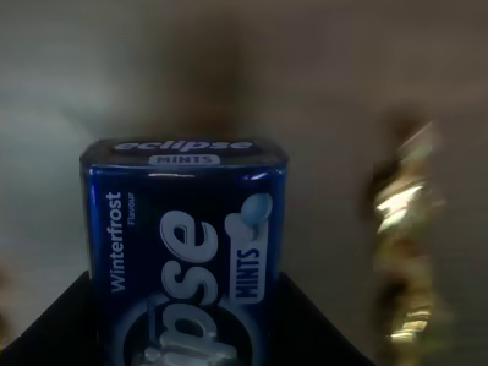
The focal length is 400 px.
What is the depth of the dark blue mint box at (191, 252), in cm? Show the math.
Actual span: about 3.5 cm
Endpoints: (89, 252), (279, 252)
Span in the image = 279 - 89 = 190 px
Distance from the camera = focal length * actual span / span in the image = 400 * 3.5 / 190 = 7.4 cm
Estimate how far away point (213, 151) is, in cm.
8.1
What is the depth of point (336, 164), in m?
0.16
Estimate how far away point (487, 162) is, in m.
0.17
